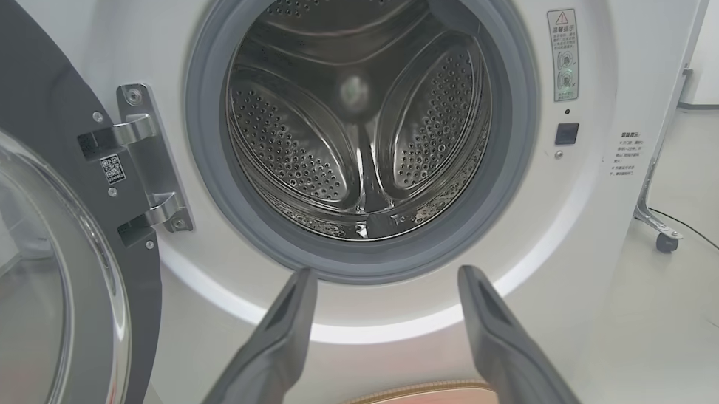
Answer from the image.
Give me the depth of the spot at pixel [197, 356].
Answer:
about 0.402 metres
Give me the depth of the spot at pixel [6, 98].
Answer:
about 0.204 metres
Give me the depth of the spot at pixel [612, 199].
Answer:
about 0.349 metres
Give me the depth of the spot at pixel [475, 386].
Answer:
about 0.430 metres
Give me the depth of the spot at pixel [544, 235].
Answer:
about 0.369 metres
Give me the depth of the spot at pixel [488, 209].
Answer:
about 0.364 metres
